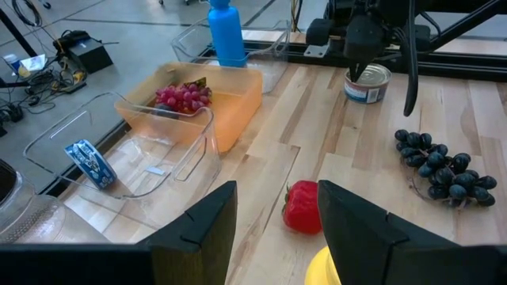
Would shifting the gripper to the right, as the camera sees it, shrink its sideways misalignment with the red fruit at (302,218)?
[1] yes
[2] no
1
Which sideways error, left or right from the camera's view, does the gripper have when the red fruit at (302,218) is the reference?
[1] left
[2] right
1
